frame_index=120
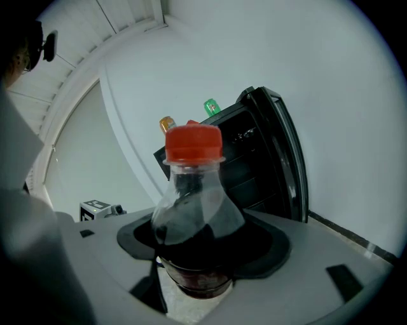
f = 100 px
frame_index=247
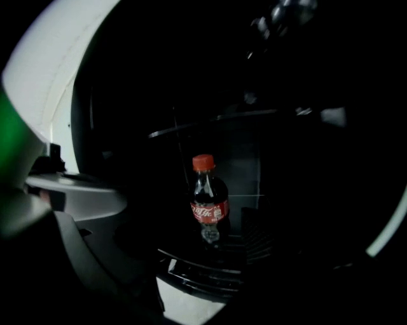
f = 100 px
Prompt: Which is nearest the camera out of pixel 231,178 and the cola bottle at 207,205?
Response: the cola bottle at 207,205

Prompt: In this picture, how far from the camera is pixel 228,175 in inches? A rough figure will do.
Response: 11 inches

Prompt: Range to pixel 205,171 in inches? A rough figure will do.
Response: 5 inches

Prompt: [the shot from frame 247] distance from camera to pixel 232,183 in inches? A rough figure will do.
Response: 12 inches

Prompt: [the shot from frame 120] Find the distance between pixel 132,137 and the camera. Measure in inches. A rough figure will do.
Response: 25 inches

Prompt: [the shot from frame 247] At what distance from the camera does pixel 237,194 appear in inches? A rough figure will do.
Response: 12 inches

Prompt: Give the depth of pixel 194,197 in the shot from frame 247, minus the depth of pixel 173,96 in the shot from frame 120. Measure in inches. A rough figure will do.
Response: -17 inches

